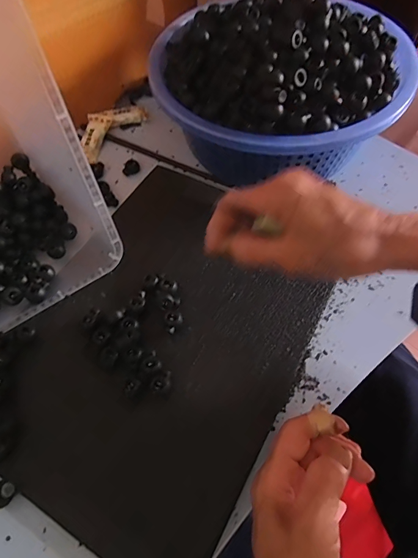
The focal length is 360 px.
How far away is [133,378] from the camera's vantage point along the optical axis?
0.958 feet

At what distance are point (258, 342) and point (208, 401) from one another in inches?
2.61

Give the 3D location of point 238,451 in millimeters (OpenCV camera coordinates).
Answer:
(23, 138, 285)

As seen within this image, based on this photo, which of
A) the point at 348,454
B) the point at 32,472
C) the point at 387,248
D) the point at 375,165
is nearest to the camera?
the point at 387,248

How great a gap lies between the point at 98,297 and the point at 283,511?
23.4 cm

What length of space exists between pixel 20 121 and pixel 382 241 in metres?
0.358

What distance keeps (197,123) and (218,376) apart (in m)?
0.229

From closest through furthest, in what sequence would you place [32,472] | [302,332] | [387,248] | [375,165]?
[387,248], [32,472], [302,332], [375,165]

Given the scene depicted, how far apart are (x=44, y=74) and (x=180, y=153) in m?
0.228

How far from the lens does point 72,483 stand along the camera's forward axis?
0.260 meters

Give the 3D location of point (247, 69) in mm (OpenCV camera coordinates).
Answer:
(35, -191, 326)

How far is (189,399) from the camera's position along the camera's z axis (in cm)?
29.9

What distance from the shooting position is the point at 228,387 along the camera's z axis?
304 mm

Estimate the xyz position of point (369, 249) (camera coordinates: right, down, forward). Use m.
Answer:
(0.095, -0.017, 0.210)

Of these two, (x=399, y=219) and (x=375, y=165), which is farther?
(x=375, y=165)

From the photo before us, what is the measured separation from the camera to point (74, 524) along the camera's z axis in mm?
247

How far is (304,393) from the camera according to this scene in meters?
0.304

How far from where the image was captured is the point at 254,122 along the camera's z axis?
0.321m

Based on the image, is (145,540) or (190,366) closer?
(145,540)

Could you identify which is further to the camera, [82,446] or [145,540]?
[82,446]

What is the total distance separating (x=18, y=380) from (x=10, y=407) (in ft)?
0.072

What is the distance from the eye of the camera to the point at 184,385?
30.2 centimetres

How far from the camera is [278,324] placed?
32.5cm
